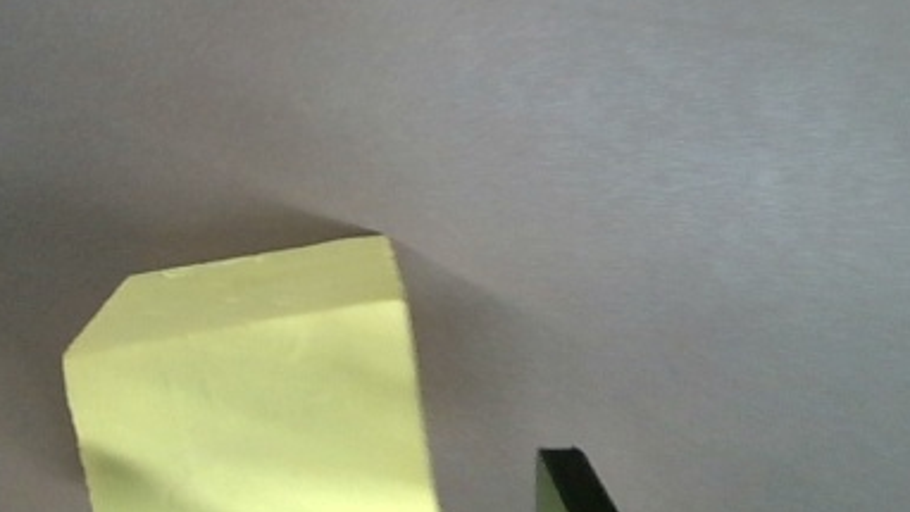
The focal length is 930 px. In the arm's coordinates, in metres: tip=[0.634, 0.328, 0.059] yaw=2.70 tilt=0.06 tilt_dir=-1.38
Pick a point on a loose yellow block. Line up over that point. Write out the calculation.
Loose yellow block: pixel (263, 436)
Going straight down, the gripper lands at: (266, 461)
Error right in the image: about -0.001 m
Error up in the image: about 0.004 m
Image right, in the arm's axes = (cos(yaw), sin(yaw)) = (cos(2.70), sin(2.70)) = (-0.904, 0.427)
Image up, in the arm's axes = (-sin(yaw), cos(yaw)) = (-0.427, -0.904)
Move = error right * image right + error up * image up = -0.001 * (-0.904, 0.427) + 0.004 * (-0.427, -0.904) = (-0.001, -0.004) m
Goal = tip + move = (0.634, 0.328) + (-0.001, -0.004) = (0.633, 0.324) m
Distance to move = sqrt((-0.001)^2 + (-0.004)^2) = 0.004 m
Already lined up (within 0.02 m)? 0.004 < 0.02, so yes
